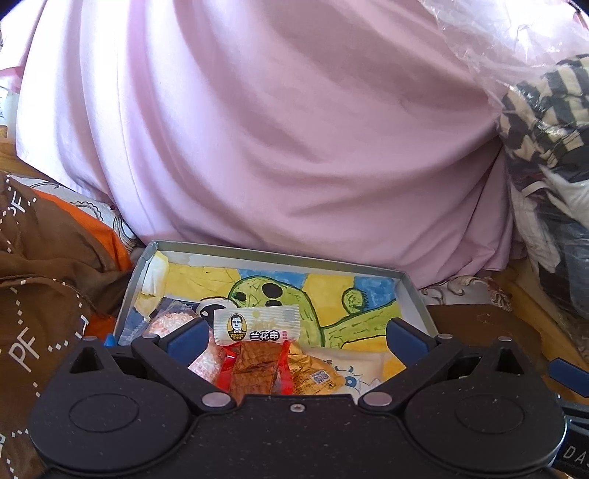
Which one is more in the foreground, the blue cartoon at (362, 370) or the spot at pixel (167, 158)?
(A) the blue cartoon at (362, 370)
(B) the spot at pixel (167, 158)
(A) the blue cartoon at (362, 370)
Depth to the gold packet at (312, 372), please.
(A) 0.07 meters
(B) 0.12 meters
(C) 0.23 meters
(C) 0.23 meters
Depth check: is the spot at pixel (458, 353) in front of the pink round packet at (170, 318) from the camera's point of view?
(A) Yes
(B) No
(A) Yes
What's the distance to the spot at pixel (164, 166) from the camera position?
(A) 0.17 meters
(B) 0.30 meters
(B) 0.30 meters
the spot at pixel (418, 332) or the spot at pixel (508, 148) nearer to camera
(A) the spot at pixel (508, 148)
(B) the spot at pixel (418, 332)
(B) the spot at pixel (418, 332)
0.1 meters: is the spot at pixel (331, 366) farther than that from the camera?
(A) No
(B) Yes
(B) Yes
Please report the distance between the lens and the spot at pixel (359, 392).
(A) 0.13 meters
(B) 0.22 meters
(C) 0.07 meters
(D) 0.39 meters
(B) 0.22 meters
